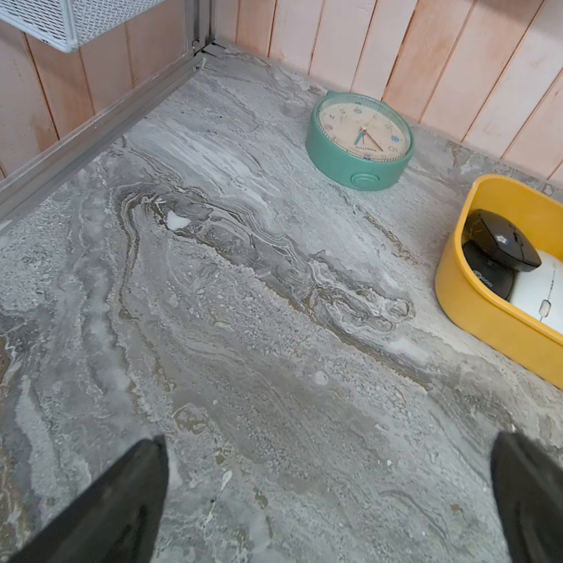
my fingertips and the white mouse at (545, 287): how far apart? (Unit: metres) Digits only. 0.313
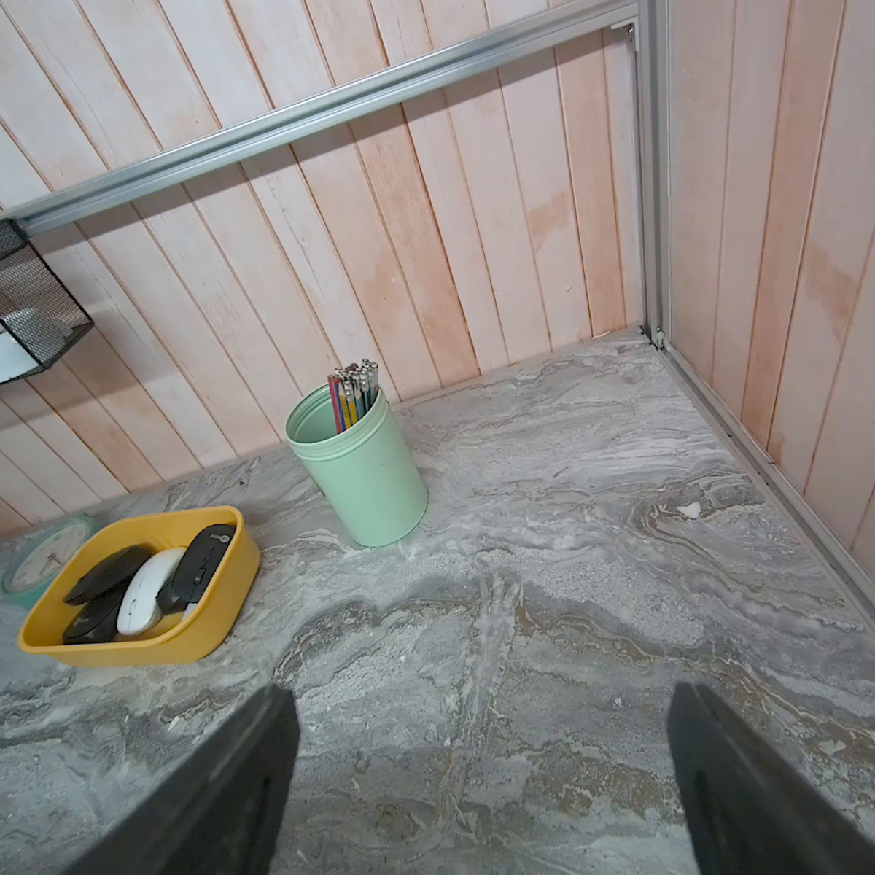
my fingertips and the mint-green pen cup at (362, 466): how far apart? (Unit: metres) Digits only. 0.439
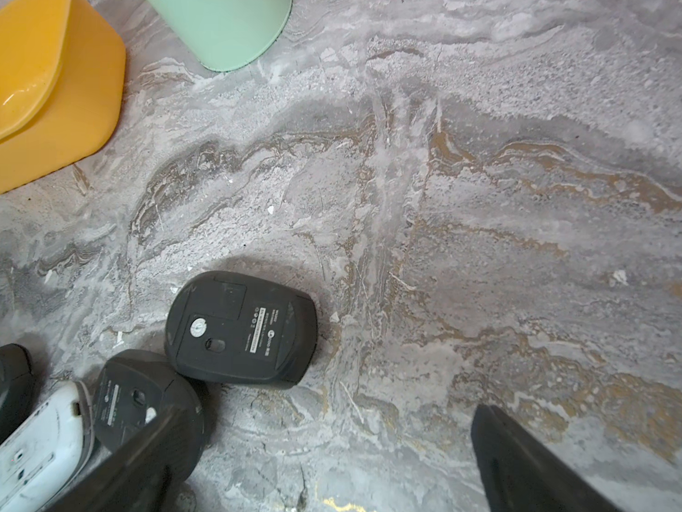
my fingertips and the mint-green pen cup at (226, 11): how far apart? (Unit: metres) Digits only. 0.273
